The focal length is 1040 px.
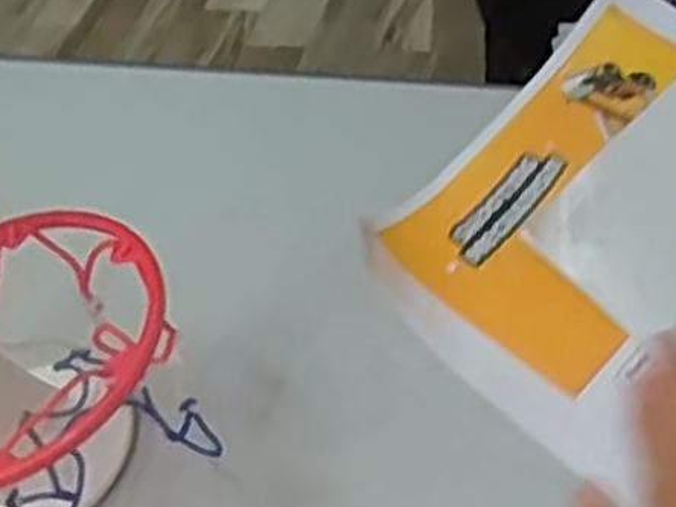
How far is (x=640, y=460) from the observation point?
12.05 inches

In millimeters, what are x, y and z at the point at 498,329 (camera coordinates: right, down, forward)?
(69, 33, 454)

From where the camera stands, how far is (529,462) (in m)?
0.404

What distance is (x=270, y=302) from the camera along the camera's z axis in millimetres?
482

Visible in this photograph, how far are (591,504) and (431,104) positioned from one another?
26.9cm

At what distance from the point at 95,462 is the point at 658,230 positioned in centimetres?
24.9

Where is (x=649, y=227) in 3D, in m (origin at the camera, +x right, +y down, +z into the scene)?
(0.133, -0.010, 0.437)

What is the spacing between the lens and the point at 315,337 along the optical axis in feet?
1.527

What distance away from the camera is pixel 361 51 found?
1.400m

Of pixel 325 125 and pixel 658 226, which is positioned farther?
pixel 325 125

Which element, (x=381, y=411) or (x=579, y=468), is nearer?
(x=579, y=468)

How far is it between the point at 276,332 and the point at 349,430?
0.193 feet

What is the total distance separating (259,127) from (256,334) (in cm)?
11.8

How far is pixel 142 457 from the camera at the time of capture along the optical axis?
464 mm

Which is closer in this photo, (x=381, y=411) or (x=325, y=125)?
(x=381, y=411)

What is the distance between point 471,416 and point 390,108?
0.178 meters

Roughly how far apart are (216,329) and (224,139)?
106 millimetres

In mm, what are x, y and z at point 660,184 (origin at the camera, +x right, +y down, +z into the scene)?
(141, -29, 446)

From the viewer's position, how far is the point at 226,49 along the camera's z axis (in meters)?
1.474

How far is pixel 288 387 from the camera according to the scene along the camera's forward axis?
0.459 meters

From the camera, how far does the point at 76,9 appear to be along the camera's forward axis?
175.9 centimetres

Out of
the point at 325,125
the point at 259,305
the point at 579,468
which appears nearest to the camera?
the point at 579,468

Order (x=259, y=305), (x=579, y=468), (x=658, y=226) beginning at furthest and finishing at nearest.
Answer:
1. (x=259, y=305)
2. (x=658, y=226)
3. (x=579, y=468)
